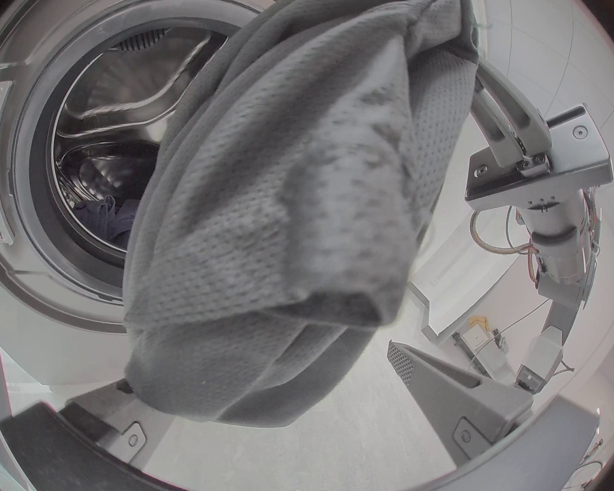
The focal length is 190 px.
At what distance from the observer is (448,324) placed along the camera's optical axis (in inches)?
53.55

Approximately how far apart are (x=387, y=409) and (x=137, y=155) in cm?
118.5

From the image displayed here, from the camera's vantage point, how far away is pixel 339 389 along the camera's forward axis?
1.918 feet

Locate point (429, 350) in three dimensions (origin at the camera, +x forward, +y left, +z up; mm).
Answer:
(1257, -1011, -841)

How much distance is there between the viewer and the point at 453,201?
185.6 centimetres

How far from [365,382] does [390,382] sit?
0.639 ft

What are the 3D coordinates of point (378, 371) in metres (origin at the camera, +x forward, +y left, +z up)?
(0.782, -0.358, -0.612)

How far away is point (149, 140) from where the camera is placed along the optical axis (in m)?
0.273

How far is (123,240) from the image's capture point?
8.35 inches

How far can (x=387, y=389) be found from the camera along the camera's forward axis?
0.710 m

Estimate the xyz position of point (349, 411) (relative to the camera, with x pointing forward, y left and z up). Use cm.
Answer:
(52.4, -16.2, -59.1)

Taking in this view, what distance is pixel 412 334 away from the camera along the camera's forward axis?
4.349 ft

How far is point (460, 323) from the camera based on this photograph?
1.284 m

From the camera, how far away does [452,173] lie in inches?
71.97
